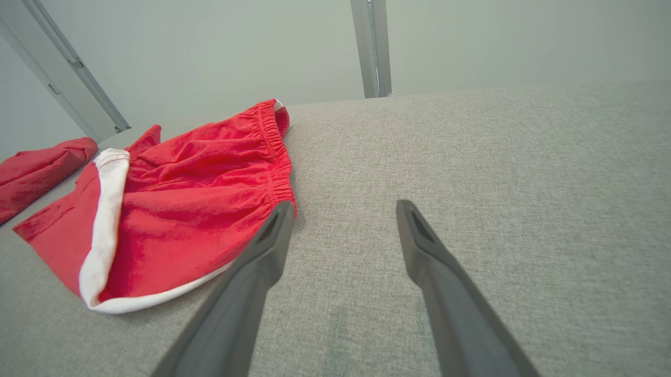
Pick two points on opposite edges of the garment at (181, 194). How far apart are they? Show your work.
True span ≈ 26.5 cm
Opposite edges: (71, 290), (283, 107)
Span in pixels = √((283 - 71)² + (290 - 107)²) = 280 px
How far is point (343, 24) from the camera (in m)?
0.59
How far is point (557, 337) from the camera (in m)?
0.12
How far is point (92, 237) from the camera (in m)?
0.20
